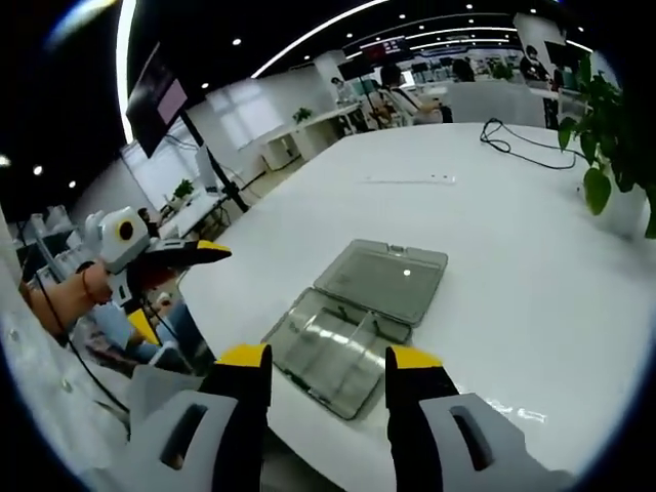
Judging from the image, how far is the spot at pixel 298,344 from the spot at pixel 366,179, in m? 0.487 m
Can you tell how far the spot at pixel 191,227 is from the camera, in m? 0.724 m
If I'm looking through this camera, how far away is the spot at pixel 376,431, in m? 0.164 m
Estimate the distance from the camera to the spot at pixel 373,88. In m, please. 2.865 m
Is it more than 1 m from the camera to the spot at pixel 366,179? No
